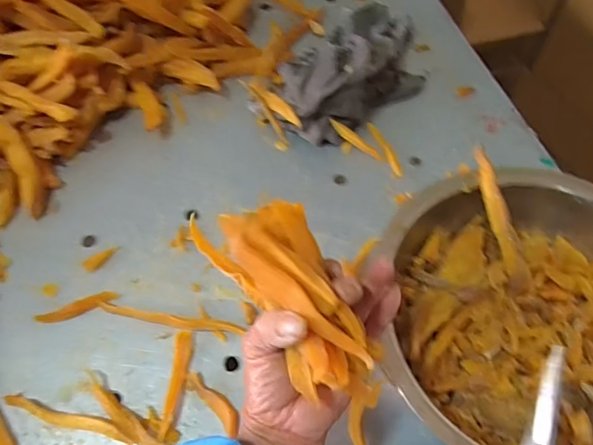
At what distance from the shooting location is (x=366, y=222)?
20.81 inches

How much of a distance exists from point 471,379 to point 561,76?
3.148 ft

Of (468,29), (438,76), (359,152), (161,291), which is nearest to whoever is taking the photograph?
(161,291)

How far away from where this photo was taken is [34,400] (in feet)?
1.401

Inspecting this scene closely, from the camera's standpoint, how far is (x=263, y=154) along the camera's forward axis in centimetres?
57.2

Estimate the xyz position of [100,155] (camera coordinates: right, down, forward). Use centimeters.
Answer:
(-22.6, -7.7, 58.3)

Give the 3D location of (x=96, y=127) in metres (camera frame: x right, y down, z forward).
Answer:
(-0.234, -0.111, 0.592)

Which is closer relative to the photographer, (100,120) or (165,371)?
(165,371)

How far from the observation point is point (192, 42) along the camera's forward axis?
2.042 feet

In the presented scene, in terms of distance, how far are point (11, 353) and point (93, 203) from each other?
0.170 m

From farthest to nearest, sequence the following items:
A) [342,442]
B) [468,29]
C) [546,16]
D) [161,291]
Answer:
[468,29], [546,16], [161,291], [342,442]

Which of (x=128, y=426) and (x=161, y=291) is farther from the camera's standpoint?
(x=161, y=291)

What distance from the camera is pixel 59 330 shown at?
1.516ft

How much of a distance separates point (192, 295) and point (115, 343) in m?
0.080

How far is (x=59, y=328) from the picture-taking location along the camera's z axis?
46.3 centimetres

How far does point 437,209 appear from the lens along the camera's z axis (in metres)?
0.483

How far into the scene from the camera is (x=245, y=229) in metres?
0.298

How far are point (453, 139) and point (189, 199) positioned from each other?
32.3 centimetres

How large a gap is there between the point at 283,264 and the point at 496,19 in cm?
156.7

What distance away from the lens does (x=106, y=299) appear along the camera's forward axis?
477 mm

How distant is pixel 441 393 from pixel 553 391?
0.130m

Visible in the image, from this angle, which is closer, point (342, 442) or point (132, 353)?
point (342, 442)

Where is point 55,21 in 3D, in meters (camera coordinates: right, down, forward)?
(-0.271, -0.227, 0.580)
